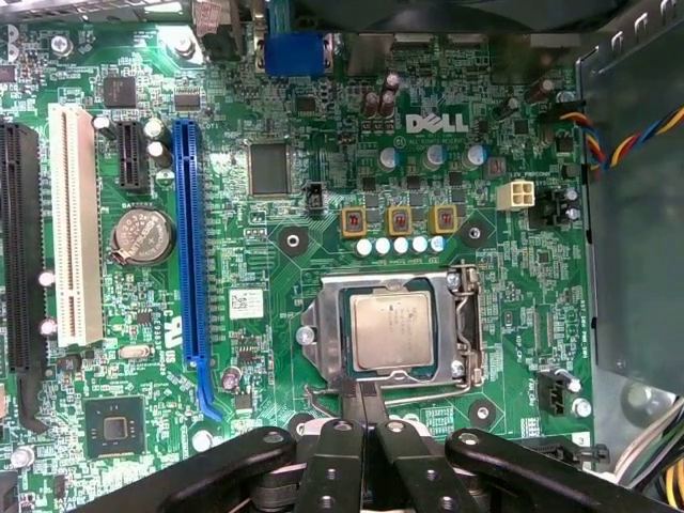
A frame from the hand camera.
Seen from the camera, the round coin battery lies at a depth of 15.9 cm.
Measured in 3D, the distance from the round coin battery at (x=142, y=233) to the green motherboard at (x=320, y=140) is 7.8 cm.
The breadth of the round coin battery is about 2.3 cm.
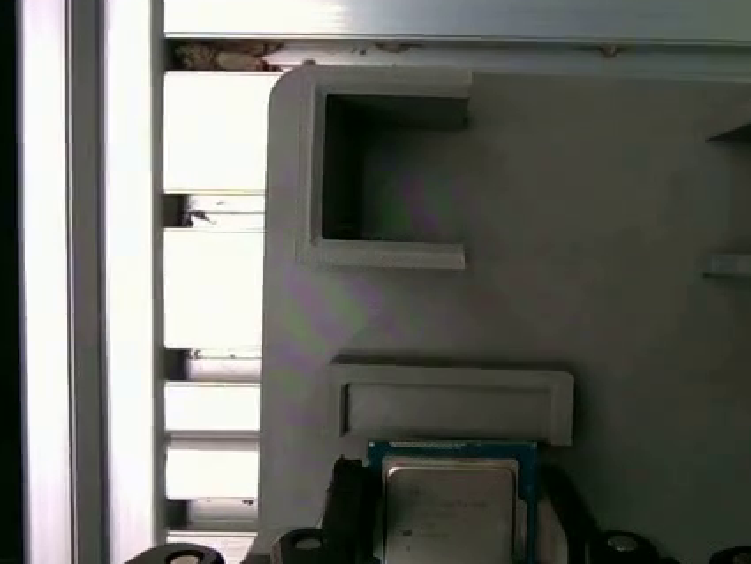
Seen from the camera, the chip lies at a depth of 15.5 cm.
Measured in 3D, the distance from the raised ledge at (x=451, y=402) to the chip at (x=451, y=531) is 2.9 cm.
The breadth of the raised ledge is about 1.7 cm.
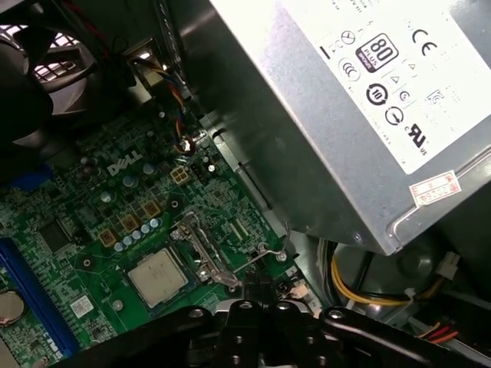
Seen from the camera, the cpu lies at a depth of 21.4 cm.
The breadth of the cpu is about 3.4 cm.
